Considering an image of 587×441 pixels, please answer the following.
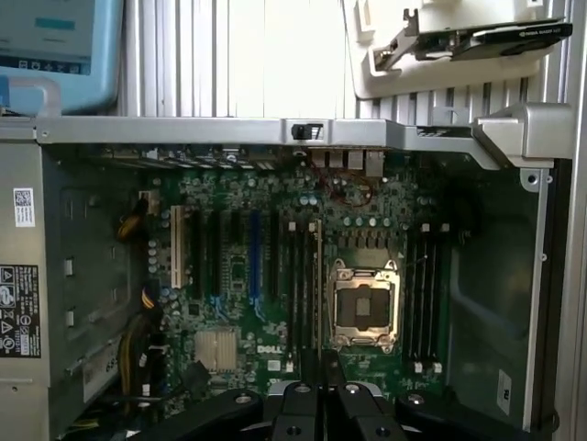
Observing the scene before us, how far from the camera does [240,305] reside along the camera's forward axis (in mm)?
391

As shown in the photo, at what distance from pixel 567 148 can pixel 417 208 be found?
0.17 meters

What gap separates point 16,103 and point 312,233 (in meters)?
0.33

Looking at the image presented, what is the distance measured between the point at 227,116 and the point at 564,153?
304mm

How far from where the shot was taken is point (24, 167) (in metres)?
0.23

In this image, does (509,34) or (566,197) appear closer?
(566,197)

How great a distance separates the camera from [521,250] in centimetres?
26.2

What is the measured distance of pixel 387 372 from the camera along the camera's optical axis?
0.40 m

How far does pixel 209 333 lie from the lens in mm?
388

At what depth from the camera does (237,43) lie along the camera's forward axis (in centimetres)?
38.9

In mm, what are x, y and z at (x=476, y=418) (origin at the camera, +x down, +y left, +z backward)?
(49, -47, -91)

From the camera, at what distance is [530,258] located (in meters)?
0.24

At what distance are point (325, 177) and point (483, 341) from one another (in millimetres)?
213

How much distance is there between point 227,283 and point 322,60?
10.33 inches

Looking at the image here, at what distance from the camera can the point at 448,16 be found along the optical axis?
376mm

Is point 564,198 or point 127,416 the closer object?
point 564,198

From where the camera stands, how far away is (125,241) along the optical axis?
0.35 metres

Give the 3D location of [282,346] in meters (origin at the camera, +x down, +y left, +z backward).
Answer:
(0.134, 0.011, -0.395)

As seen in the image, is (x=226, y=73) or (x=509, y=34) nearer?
(x=509, y=34)

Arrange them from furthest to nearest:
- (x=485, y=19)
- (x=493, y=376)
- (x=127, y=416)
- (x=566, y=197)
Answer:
(x=485, y=19) → (x=127, y=416) → (x=493, y=376) → (x=566, y=197)

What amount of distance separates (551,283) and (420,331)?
0.18 meters

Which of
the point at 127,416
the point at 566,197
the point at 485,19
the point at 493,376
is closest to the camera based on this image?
the point at 566,197

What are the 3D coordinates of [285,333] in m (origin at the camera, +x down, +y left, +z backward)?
(0.119, 0.008, -0.393)
